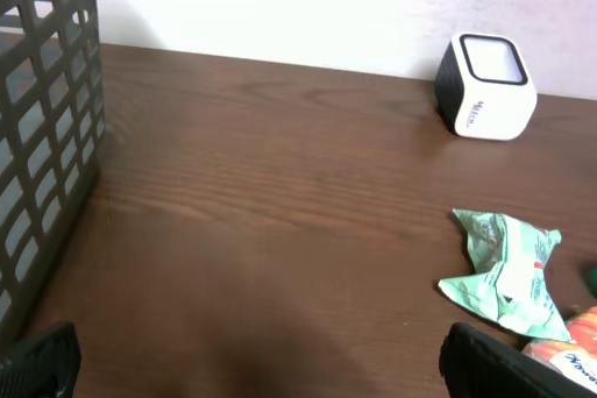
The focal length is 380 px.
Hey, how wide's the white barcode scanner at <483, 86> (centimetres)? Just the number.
11.7
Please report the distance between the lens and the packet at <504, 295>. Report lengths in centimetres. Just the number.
26.3
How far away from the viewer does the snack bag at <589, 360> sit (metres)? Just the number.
0.224
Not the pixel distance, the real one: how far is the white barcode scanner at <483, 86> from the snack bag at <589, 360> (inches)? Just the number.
12.0
